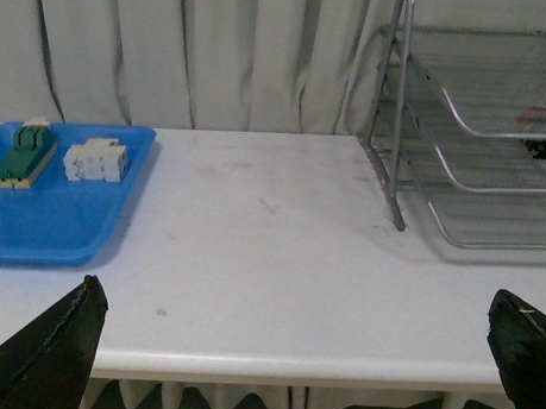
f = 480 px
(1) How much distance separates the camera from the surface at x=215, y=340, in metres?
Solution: I'd estimate 0.426 m.
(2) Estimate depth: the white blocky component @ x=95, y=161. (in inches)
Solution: The camera is 25.1 in from the white blocky component @ x=95, y=161.
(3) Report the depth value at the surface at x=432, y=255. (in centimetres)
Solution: It's roughly 54.8 cm from the lens.
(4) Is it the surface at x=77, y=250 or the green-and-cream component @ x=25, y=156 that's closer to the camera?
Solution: The surface at x=77, y=250 is closer to the camera.
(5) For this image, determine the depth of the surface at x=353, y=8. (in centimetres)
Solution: The surface at x=353, y=8 sits about 65.1 cm away.
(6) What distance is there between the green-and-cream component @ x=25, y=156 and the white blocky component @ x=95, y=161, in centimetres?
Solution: Approximately 10.5 cm.
